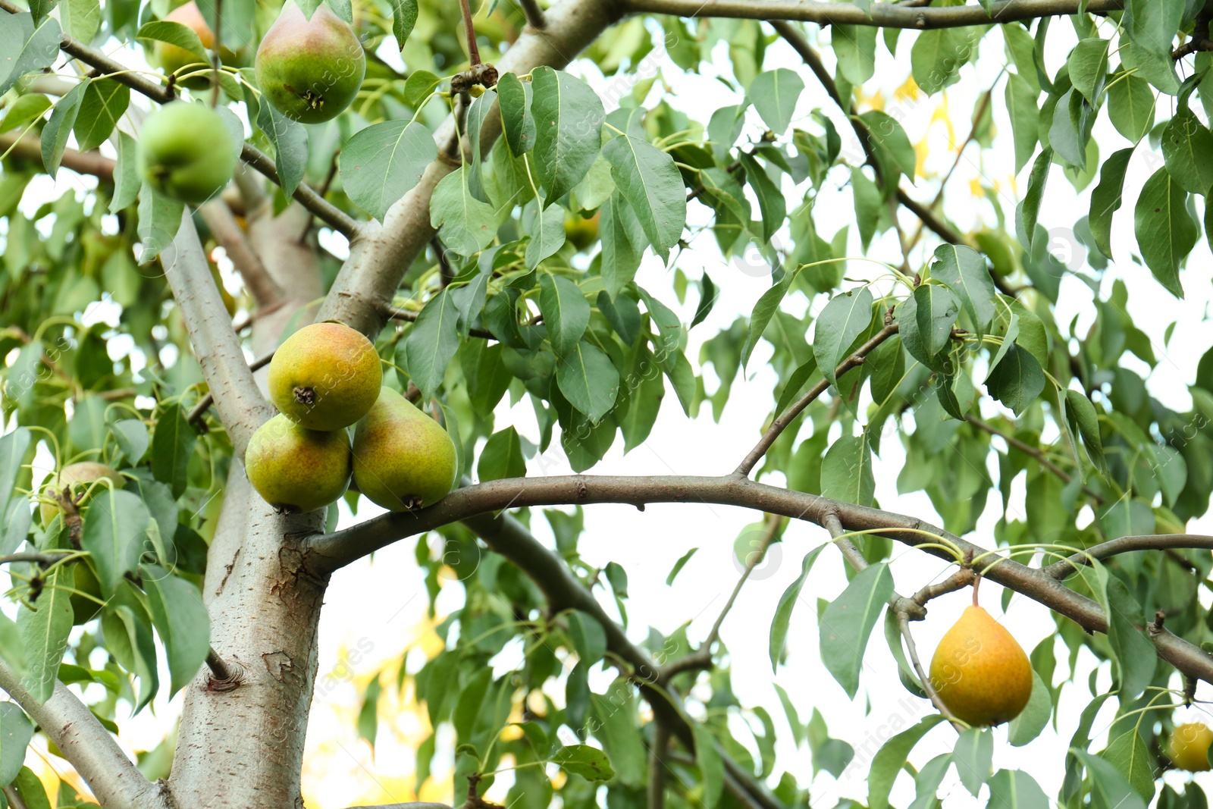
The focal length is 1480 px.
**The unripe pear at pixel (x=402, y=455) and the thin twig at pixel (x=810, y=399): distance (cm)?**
28.2cm

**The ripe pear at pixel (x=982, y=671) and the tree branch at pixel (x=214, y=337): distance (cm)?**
69.9cm

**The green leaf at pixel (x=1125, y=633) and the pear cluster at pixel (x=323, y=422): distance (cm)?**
53.2cm

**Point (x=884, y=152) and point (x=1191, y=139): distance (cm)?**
49.5cm

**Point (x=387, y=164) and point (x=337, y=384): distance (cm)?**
15.3cm

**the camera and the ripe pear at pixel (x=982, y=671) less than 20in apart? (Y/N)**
N

